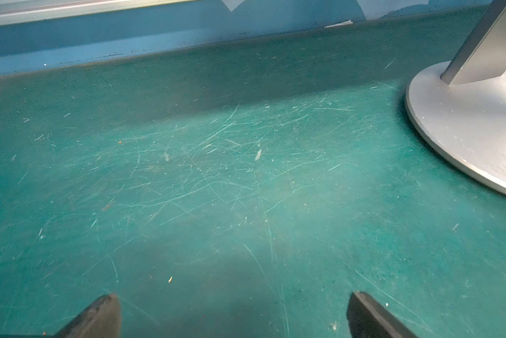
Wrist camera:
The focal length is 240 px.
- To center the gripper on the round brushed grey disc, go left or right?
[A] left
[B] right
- B
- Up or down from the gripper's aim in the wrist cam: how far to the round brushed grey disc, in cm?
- 1.7 cm up
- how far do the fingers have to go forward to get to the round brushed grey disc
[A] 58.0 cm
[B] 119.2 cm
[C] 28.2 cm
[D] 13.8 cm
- D
